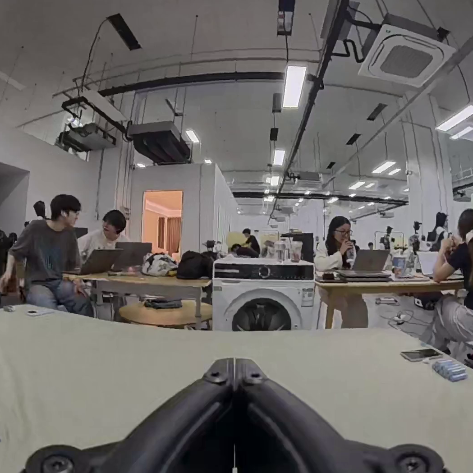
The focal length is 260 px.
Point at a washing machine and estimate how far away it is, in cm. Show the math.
Position in the image: (255, 293)
Opposite edges: (213, 292), (314, 292)
Size in the image = 314 - 213 = 101 px
Actual size ≈ 58.7 cm
Depth = focal length * actual size / size in the image = 260 * 58.7 / 101 = 151.1 cm
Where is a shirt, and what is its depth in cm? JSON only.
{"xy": [51, 252], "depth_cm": 162.3}
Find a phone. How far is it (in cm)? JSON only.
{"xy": [415, 355], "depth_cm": 69.6}
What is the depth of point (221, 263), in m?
1.479
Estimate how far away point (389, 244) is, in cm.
556.4
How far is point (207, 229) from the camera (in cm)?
649.5
